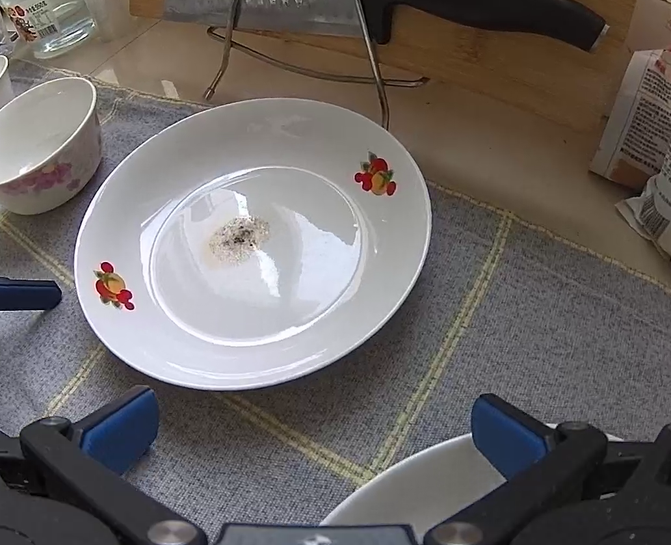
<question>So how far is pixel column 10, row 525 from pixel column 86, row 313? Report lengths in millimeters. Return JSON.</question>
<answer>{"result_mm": 170}</answer>
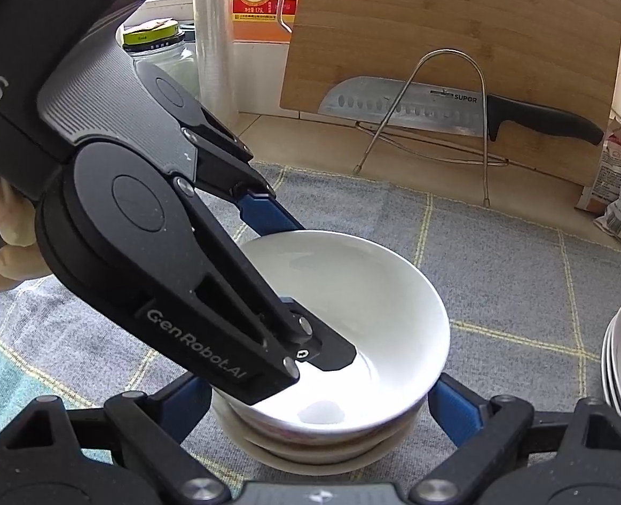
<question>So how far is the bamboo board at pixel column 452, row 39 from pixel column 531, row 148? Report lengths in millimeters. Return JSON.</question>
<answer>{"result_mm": 136}</answer>
